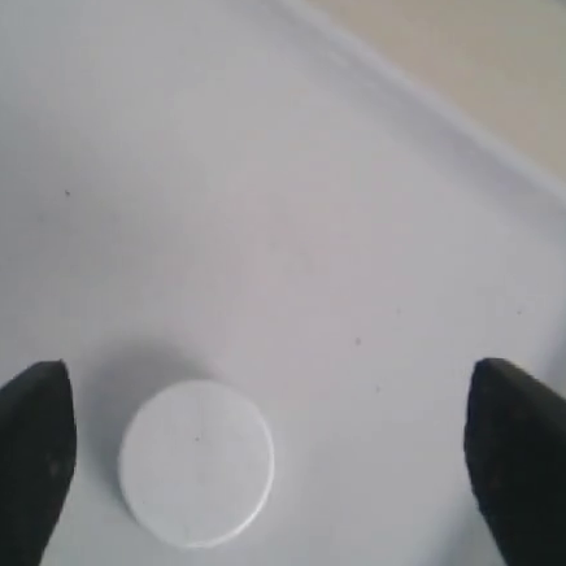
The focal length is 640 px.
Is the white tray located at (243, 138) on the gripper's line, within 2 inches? yes
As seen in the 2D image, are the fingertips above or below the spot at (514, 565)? above
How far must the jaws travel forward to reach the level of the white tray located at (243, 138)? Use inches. 5.3
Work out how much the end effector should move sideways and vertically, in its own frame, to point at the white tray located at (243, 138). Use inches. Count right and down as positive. -0.3, -0.8
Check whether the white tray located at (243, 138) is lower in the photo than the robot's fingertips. no
